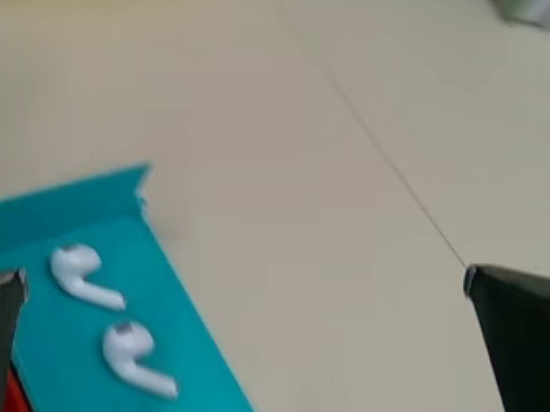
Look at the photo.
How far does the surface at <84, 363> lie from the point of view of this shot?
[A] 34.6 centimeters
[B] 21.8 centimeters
B
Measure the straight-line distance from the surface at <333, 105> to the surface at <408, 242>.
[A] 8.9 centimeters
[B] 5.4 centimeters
A
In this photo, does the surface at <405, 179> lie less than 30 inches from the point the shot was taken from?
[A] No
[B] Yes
B
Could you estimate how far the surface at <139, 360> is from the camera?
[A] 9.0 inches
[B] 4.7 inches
A
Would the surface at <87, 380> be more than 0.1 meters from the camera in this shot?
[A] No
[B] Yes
B
